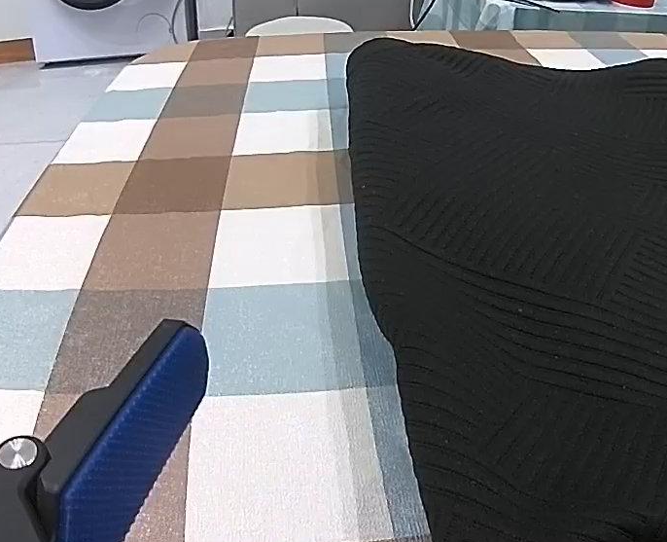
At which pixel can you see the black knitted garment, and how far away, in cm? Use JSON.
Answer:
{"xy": [598, 261], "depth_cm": 27.8}

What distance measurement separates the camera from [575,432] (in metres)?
0.205

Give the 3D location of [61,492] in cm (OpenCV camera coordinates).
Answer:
(-4.0, 3.4, 7.7)

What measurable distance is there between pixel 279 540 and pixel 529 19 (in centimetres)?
121.5

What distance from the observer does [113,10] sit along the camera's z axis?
208.9 cm

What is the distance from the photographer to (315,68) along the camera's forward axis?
0.563m

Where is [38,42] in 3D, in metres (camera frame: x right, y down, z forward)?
(-1.269, -0.860, 2.153)

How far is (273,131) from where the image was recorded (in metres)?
0.454

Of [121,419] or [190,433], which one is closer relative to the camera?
[121,419]

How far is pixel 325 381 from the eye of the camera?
0.258 m

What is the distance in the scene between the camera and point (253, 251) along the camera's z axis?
0.334m

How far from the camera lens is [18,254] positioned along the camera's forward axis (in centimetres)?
34.0

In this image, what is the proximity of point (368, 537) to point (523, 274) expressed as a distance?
0.143 m

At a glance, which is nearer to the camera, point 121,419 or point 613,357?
point 121,419

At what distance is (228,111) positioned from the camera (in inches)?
19.13

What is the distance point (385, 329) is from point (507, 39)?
1.639 feet

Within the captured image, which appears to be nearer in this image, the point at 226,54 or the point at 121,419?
the point at 121,419

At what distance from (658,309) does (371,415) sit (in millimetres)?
139
